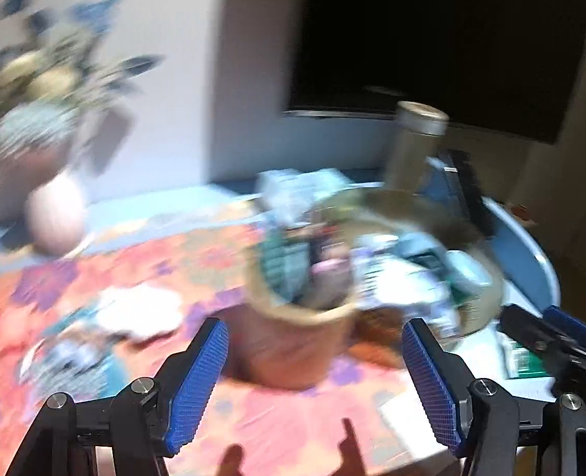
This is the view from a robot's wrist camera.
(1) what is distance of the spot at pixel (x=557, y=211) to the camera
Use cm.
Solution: 143.6cm from the camera.
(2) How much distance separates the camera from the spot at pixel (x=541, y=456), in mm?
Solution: Roughly 49mm from the viewpoint.
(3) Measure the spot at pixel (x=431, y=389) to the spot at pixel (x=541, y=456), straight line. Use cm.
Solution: Around 4.2cm.
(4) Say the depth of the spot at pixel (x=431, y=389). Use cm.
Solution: 8.1cm.
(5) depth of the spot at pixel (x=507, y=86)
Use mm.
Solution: 525mm or so.
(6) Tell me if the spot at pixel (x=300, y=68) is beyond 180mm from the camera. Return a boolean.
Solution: True
